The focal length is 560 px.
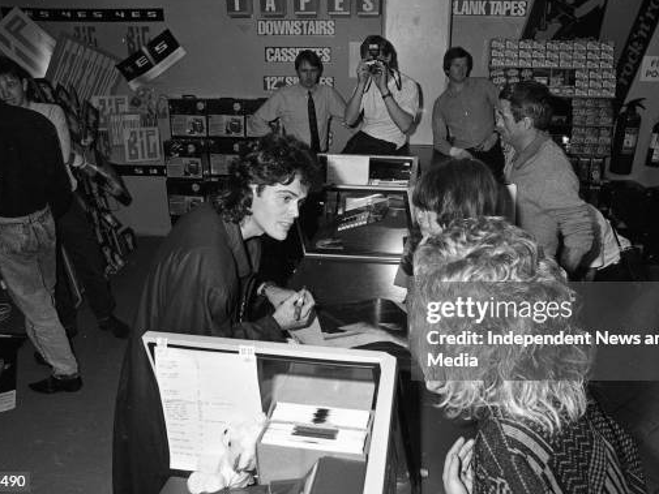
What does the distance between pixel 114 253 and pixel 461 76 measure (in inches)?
135

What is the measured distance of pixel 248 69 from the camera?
17.4 feet

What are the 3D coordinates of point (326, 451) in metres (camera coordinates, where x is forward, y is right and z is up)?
(1.13, -0.01, -0.41)

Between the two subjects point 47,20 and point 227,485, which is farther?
point 47,20

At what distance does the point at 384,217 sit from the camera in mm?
3389

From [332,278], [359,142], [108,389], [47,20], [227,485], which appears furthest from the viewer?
[47,20]

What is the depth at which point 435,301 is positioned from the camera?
1.14 m

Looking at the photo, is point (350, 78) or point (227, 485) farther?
point (350, 78)

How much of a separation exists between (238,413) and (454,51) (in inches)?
157

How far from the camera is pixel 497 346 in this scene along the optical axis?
1.08 meters

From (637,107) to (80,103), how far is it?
539cm

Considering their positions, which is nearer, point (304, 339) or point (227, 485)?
point (227, 485)

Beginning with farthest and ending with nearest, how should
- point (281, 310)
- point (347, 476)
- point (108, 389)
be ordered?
point (108, 389)
point (281, 310)
point (347, 476)

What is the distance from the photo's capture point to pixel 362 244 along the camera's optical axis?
3.05 meters

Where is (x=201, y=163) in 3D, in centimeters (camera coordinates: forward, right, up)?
(545, -125, 81)

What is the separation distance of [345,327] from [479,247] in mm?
1050

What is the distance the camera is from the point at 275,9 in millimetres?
5081

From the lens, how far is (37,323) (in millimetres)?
3145

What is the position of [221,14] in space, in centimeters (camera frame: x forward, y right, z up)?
(519, -101, 216)

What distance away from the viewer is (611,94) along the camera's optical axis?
4807 millimetres

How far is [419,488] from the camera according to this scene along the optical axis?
141cm

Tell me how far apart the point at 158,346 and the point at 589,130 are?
475 centimetres

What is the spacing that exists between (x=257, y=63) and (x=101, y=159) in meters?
1.73
